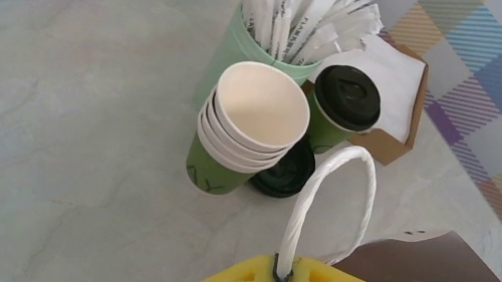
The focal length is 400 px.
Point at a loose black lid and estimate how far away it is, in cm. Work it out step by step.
Position in the image: (285, 176)
Opposite edges: (263, 194), (314, 153)
Span in the image = sqrt((314 - 263)^2 + (194 - 153)^2) = 65 px
Real span ≈ 8.3 cm
Depth = focal length * real span / span in the image = 400 * 8.3 / 65 = 51.1 cm
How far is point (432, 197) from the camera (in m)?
0.61
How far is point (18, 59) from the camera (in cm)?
42.6
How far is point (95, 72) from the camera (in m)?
0.46
